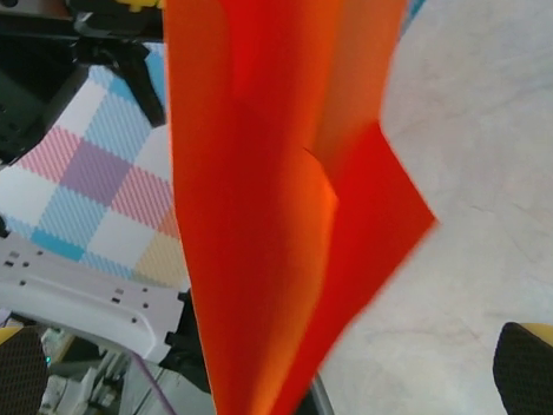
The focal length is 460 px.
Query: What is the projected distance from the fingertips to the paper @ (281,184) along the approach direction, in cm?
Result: 2.3 cm.
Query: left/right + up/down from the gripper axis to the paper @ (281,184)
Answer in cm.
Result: Right by 0.3 cm; up by 2.5 cm.
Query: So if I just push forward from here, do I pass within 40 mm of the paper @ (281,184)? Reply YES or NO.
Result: YES.
